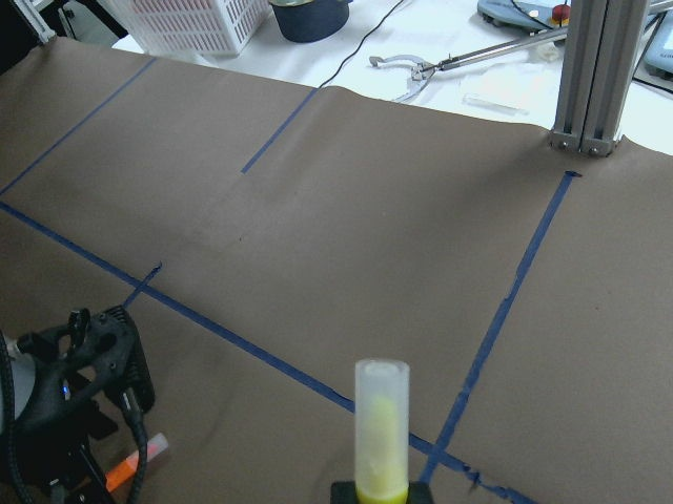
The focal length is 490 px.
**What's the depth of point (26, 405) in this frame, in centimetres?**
About 31.3 cm

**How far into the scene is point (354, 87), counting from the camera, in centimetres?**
About 91.4 cm

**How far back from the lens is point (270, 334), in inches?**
About 20.3 in

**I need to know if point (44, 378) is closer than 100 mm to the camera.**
No

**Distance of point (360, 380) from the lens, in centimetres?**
About 14.4 cm

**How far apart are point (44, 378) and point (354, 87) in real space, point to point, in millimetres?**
About 745 mm

